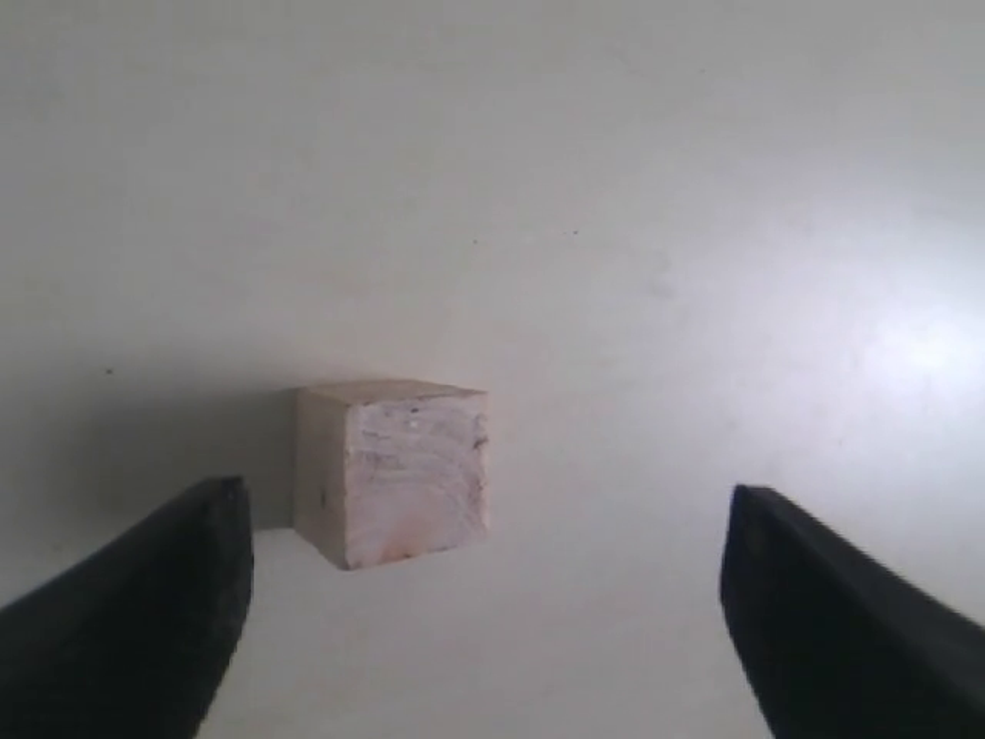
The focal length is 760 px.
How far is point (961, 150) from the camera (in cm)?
38.0
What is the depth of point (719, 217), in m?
0.295
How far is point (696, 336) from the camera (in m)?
0.291
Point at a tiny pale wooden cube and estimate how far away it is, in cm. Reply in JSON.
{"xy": [391, 450], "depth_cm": 18.2}
